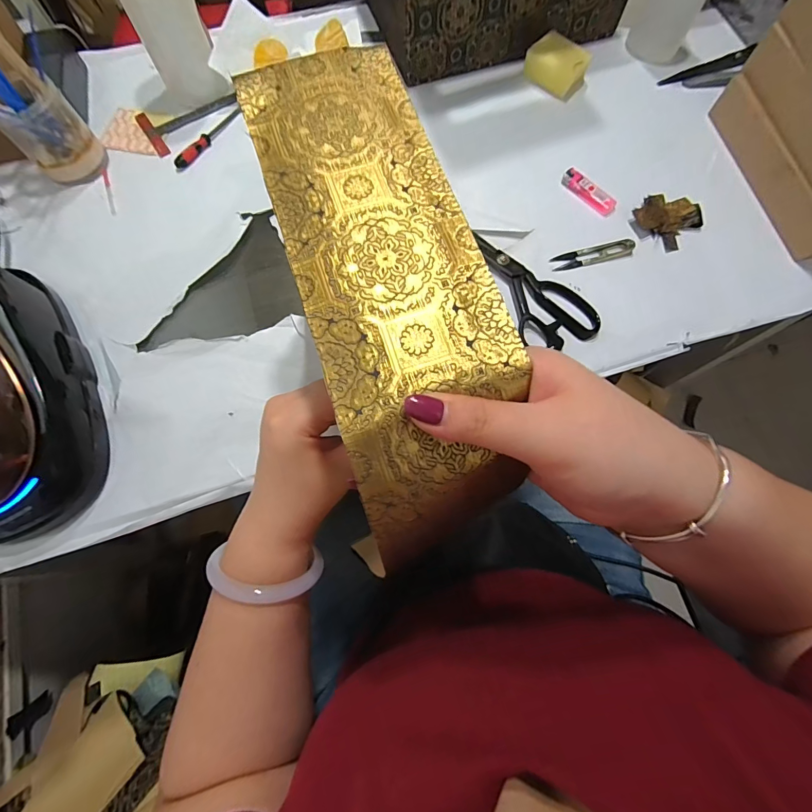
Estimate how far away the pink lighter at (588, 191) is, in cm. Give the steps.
Endpoints: (564, 173), (613, 212)
Physical size ≈ 8.1 cm
Size in pixels = √((613 − 564)² + (212 − 173)²) = 63 px
Focal length ≈ 410 px
Distance = focal length × physical size / size in pixels = 410 × 8.1 / 63 = 52.7 cm
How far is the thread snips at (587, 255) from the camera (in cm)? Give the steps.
Endpoints: (550, 263), (636, 244)
Physical size ≈ 10.8 cm
Size in pixels = √((636 − 550)² + (263 − 244)²) = 88 px
Distance = focal length × physical size / size in pixels = 410 × 10.8 / 88 = 50.3 cm
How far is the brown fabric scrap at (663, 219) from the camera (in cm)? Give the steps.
Endpoints: (632, 222), (703, 222)
Physical size ≈ 8.9 cm
Size in pixels = 703 − 632 = 71 px
Distance = focal length × physical size / size in pixels = 410 × 8.9 / 71 = 51.4 cm
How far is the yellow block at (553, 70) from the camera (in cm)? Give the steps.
Endpoints: (527, 50), (582, 85)
Physical size ≈ 9.2 cm
Size in pixels = √((582 − 527)² + (85 − 50)²) = 65 px
Distance = focal length × physical size / size in pixels = 410 × 9.2 / 65 = 58.0 cm
